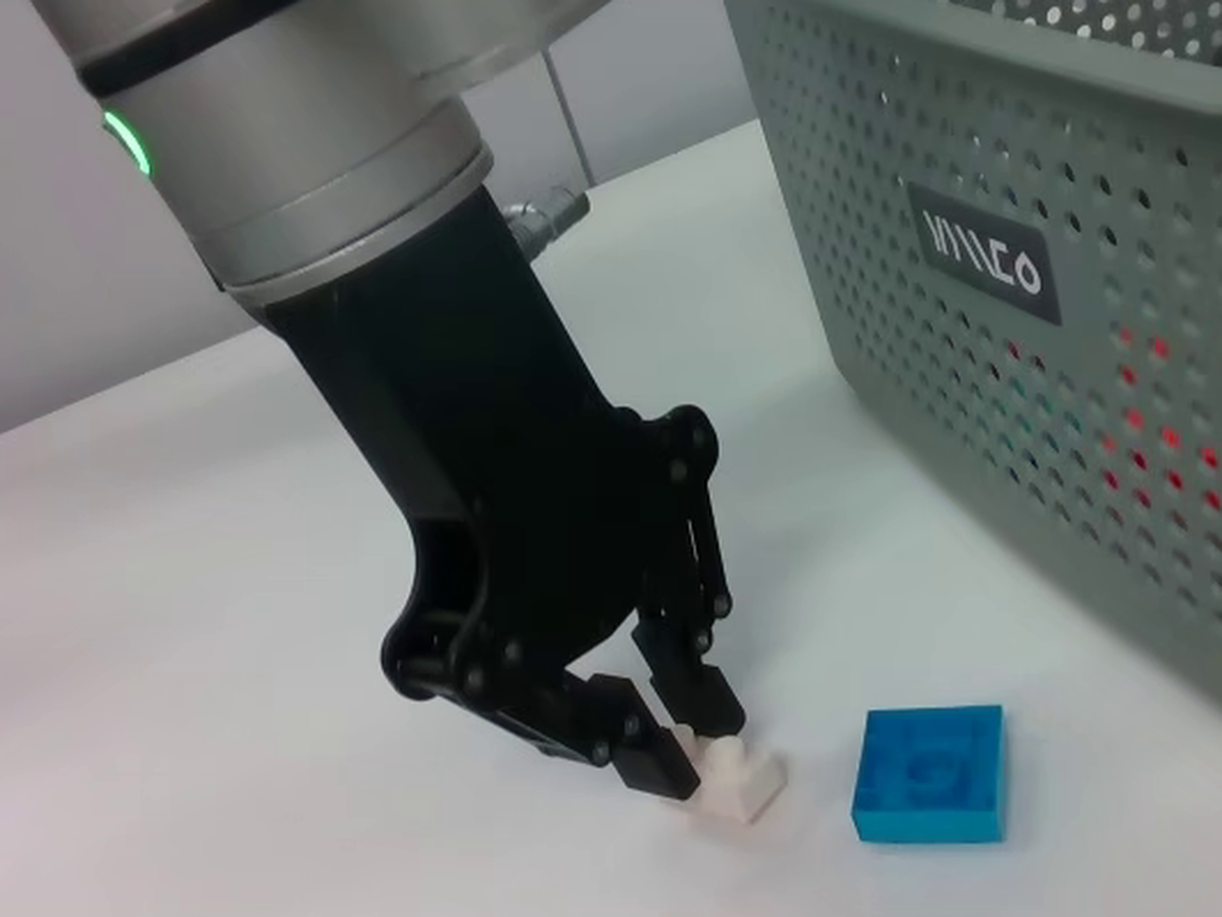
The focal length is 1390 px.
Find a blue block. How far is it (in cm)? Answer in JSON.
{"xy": [931, 773], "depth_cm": 30.8}
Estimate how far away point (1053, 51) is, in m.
0.234
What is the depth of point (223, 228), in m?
0.233
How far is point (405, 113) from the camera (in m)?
0.233
